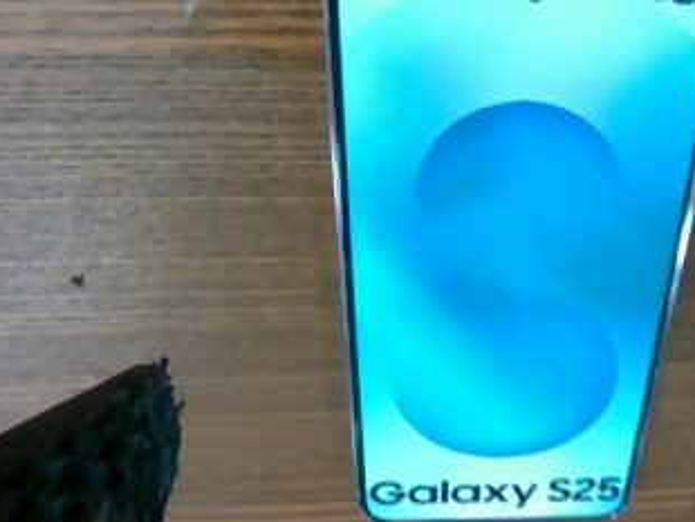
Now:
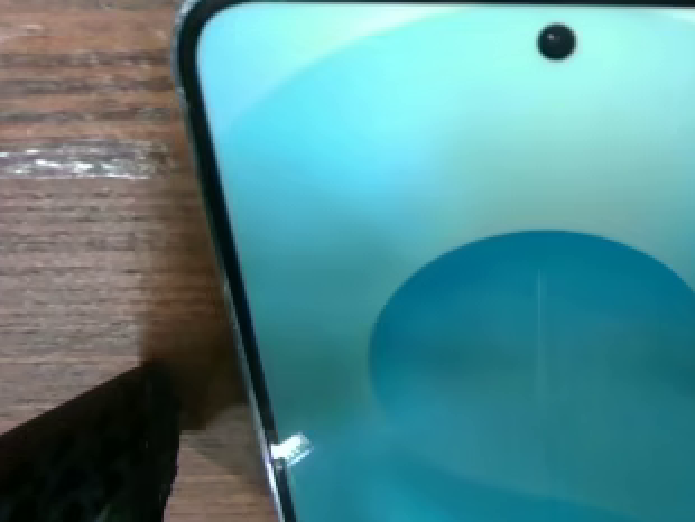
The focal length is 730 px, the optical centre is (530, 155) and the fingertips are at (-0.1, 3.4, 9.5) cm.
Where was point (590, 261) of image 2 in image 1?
[550, 121]
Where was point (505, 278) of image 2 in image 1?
[501, 131]
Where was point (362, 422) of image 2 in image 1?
[408, 233]
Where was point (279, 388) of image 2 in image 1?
[358, 209]
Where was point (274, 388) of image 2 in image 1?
[355, 205]
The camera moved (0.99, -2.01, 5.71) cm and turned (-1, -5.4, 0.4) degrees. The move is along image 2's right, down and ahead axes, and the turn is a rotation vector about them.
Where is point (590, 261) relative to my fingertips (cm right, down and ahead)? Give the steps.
Match in image 1: (550, 121)
Lens distortion: small
Without the rotation = (550, 121) rotated by (1, 5.4, -0.4) degrees = (619, 108)
Disparity in y = 108 − 261 = -153 px
Pixels from centre = 108 − 155 = -47 px
Depth = (focal length × move down − pixels from centre × move ahead) ÷ disparity = (730 × (-2.01) − (-47) × 5.71) ÷ (-153) = (-1467.3 − (-268.37)) ÷ (-153) = -1198.93 ÷ (-153) = 7.8 cm
Right of the camera = (x − centre x) × depth ÷ focal length = (590 − 530) × 7.8 ÷ 730 = 0.6 cm
Down from the camera = (y − centre y) × depth ÷ focal length = (261 − 155) × 7.8 ÷ 730 = 1.1 cm
Offset = (right, down, depth) − fingertips = (0.6, 1.1, 7.8) − (-0.1, 3.4, 9.5) = (0.7, -2.3, -1.7) cm
Is that point where the fingertips would close? no
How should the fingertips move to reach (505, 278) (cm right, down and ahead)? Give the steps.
Match in image 1: (501, 131)
Lens distortion: small
Without the rotation = (501, 131) rotated by (1, 5.4, -0.4) degrees = (570, 118)
Disparity in y = 118 − 278 = -160 px
Pixels from centre = 118 − 155 = -37 px
Depth = (focal length × move down − pixels from centre × move ahead) ÷ disparity = (730 × (-2.01) − (-37) × 5.71) ÷ (-160) = (-1467.3 − (-211.27)) ÷ (-160) = -1256.03 ÷ (-160) = 7.9 cm
Right of the camera = (x − centre x) × depth ÷ focal length = (505 − 530) × 7.9 ÷ 730 = -0.3 cm
Down from the camera = (y − centre y) × depth ÷ focal length = (278 − 155) × 7.9 ÷ 730 = 1.3 cm
Offset = (right, down, depth) − fingertips = (-0.3, 1.3, 7.9) − (-0.1, 3.4, 9.5) = (-0.2, -2.1, -1.6) cm
Is that point where the fingertips would close? no
